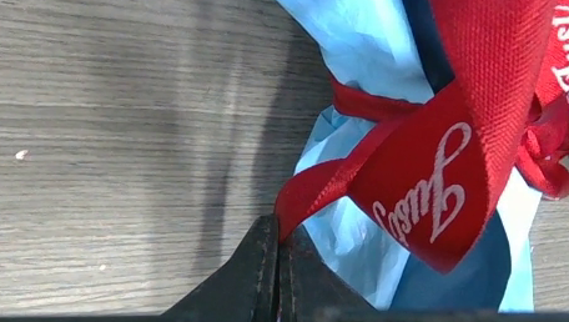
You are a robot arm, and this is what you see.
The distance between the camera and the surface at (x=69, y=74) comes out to 15 cm.
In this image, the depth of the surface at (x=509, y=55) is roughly 8 cm.
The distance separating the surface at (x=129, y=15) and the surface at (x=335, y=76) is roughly 6 cm.
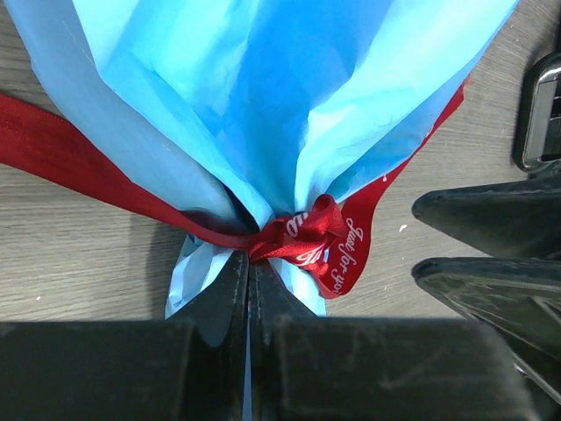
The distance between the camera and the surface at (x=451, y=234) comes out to 17 cm.
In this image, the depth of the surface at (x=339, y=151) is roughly 13 cm.
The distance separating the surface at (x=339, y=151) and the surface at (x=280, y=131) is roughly 2 cm.
